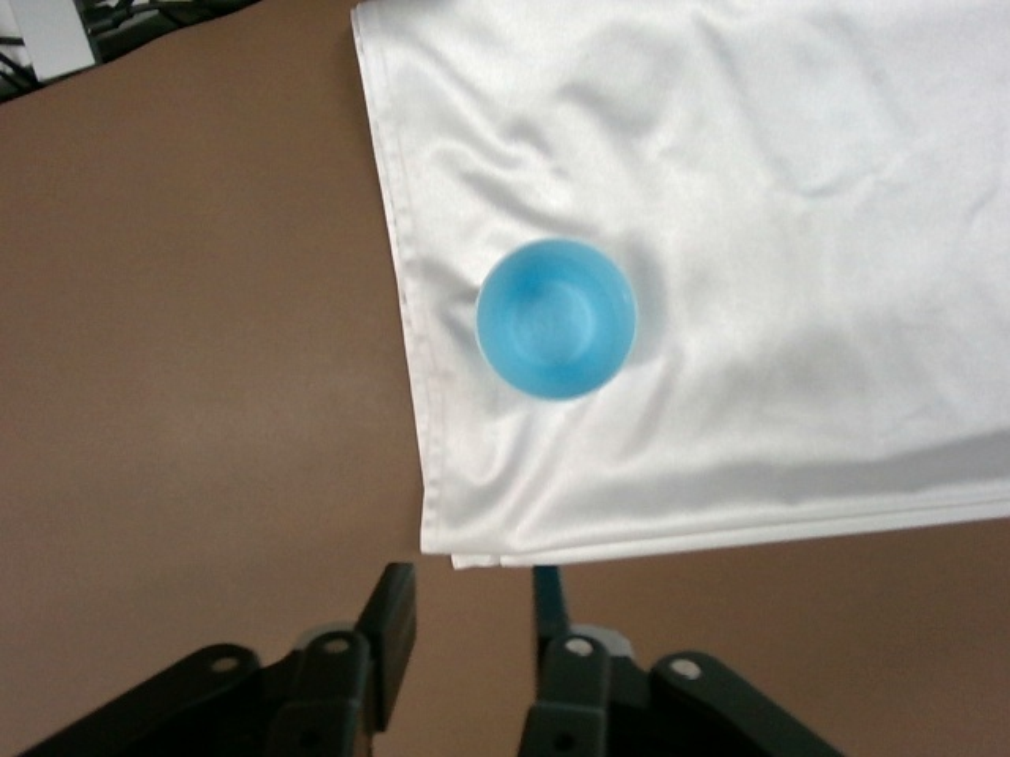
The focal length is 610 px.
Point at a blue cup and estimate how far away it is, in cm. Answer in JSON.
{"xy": [556, 306], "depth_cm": 36.3}
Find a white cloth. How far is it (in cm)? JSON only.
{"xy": [786, 166], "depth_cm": 35.5}
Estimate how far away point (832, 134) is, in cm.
35.3
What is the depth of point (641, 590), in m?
0.379
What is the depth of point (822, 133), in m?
0.353
